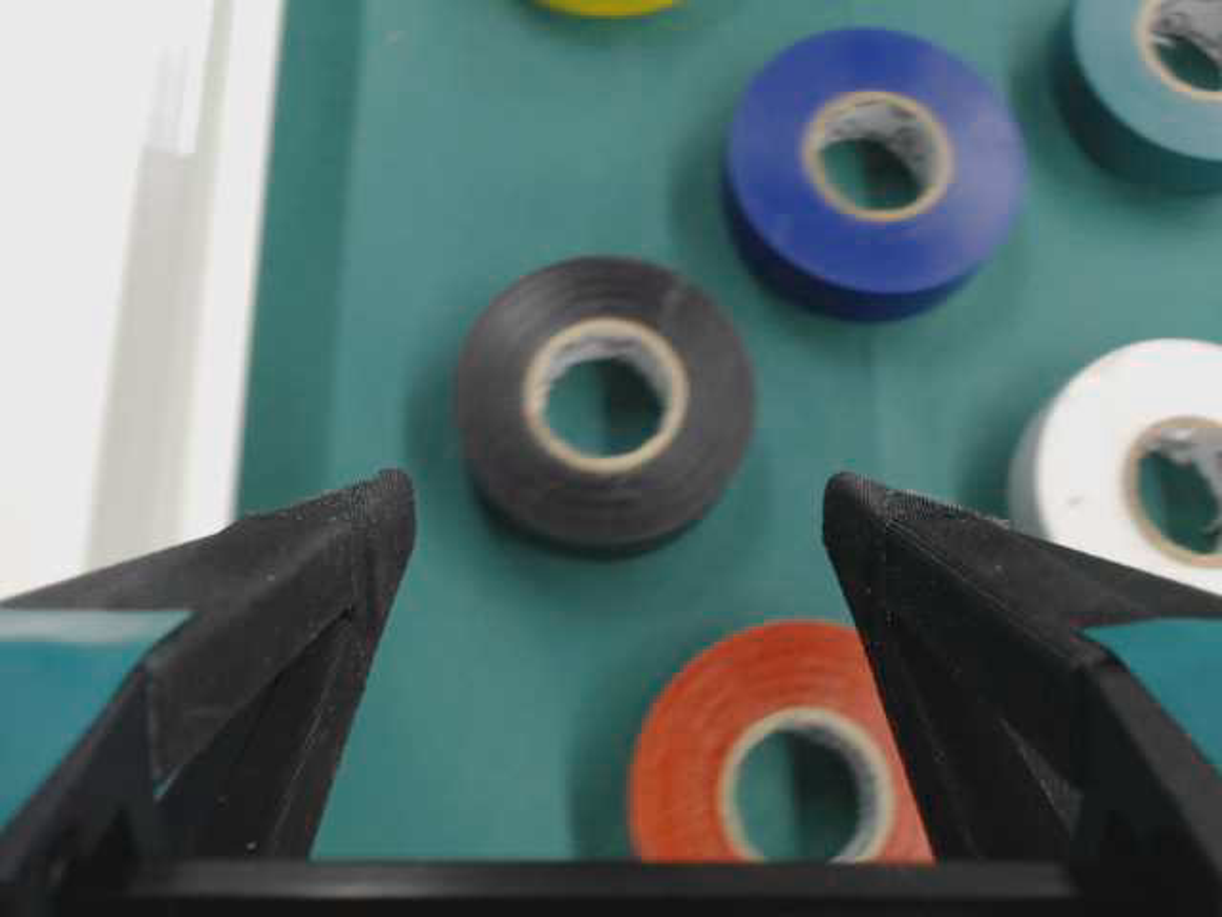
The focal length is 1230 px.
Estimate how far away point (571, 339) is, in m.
0.288
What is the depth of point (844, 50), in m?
0.315
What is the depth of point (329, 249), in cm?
30.9
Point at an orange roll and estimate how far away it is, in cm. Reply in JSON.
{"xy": [688, 763], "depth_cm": 25.9}
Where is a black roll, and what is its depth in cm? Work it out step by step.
Location: (505, 411)
Opposite edges: (455, 405), (755, 405)
Apparent size = 755 - 455 = 300 px
Real size ≈ 6.9 cm
Depth = focal length * real size / apparent size = 1230 * 6.9 / 300 = 28.3 cm
